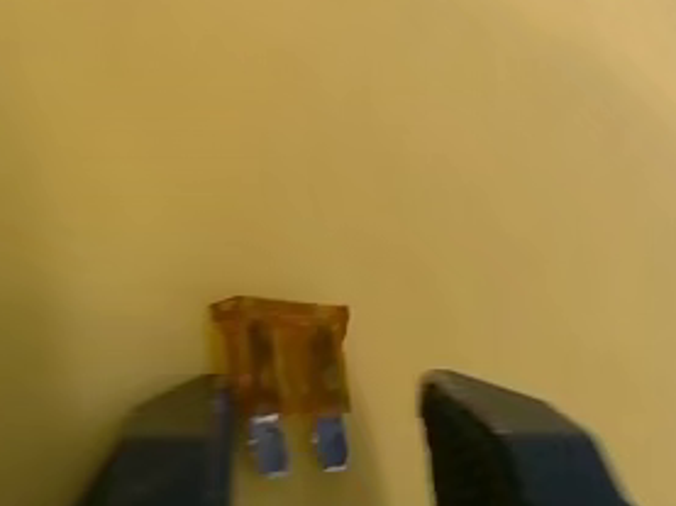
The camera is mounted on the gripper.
The point at 369,477 vs the point at 47,402: how much deeper into the scene is the first? Use a full sentence.
Answer: Seen from the camera, the point at 369,477 lies further off than the point at 47,402 by about 2.8 cm.
Determine whether the point at 255,421 is positioned at a distance of less than 5.1 cm from the camera. Answer yes or no.
Answer: No.
What depth would a depth sensor at the camera report for the tan fuse at 279,377? Use a full sentence.
Answer: The distance from the camera to the tan fuse at 279,377 is 10.1 cm.
camera to the point at 347,399 distance pls
Use a full sentence.
Answer: The point at 347,399 lies at roughly 10.5 cm from the camera.
